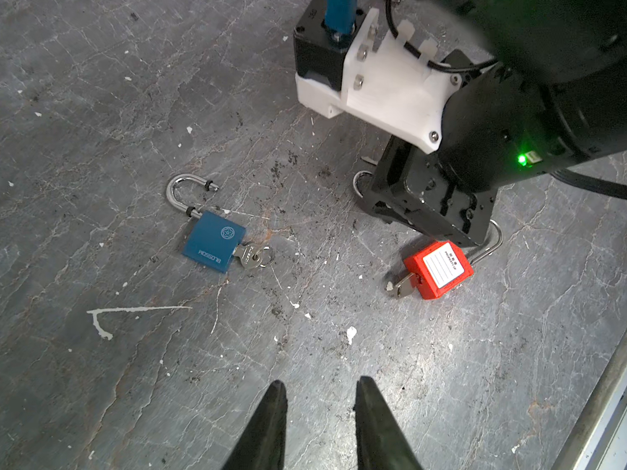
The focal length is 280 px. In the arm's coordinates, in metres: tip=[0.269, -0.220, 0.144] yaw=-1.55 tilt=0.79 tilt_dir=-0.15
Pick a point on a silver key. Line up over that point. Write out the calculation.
Silver key: pixel (248, 252)
Where the gripper would land: (290, 363)
Gap right in the picture ≈ -0.036 m
Gap up in the picture ≈ 0.079 m
Picture right, in the arm's axes = (cos(yaw), sin(yaw)) = (cos(-1.55), sin(-1.55)) = (0.021, -1.000)
Picture up, in the arm's axes = (-sin(yaw), cos(yaw)) = (1.000, 0.021)
Move = gap right × picture right + gap up × picture up = -0.036 × (0.021, -1.000) + 0.079 × (1.000, 0.021) = (0.078, 0.038) m
New position = tip + move = (0.269, -0.220) + (0.078, 0.038) = (0.347, -0.182) m
Length of the move = √(0.078² + 0.038²) = 0.087 m
Already lined up (within 0.02 m)? 0.087 ≥ 0.02, so no
